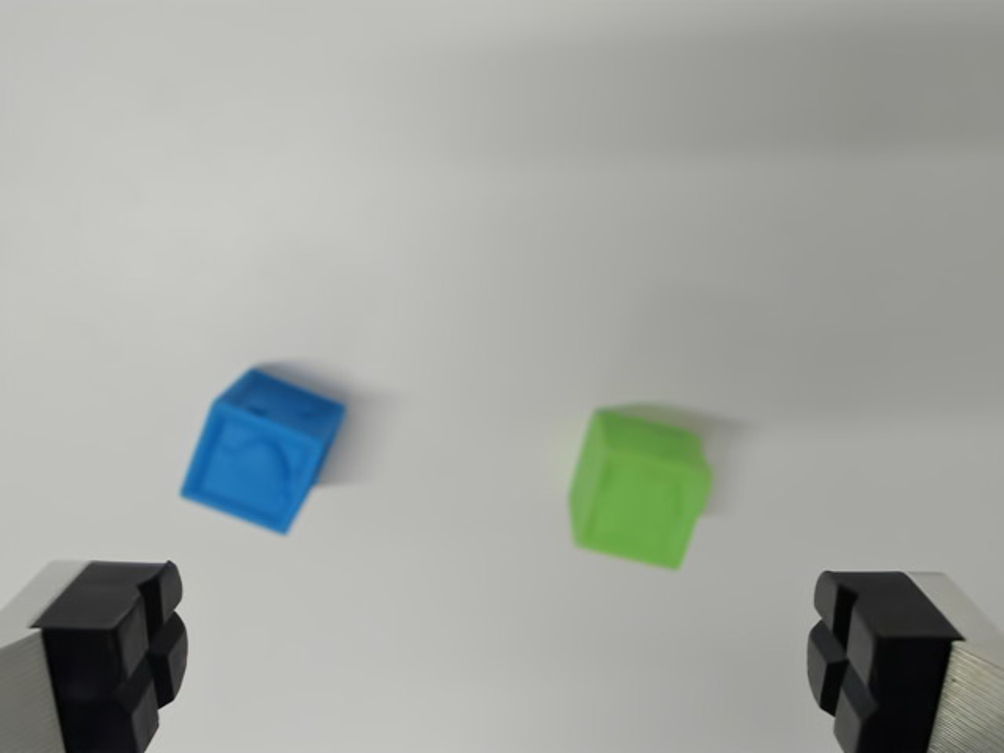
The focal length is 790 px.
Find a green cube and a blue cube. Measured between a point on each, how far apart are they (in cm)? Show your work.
Green cube: pixel (639, 485), depth ≈ 38.5 cm
Blue cube: pixel (264, 451), depth ≈ 37.9 cm
Gap across the image ≈ 18.0 cm
Depth gap = 38.5 - 37.9 = 0.6 cm
Total distance = √(gap across the image² + depth gap²) = √(18.0² + 0.6²) = 18.0 cm
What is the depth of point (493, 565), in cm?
45.6
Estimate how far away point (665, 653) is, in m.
0.474
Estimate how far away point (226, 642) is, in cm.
47.4
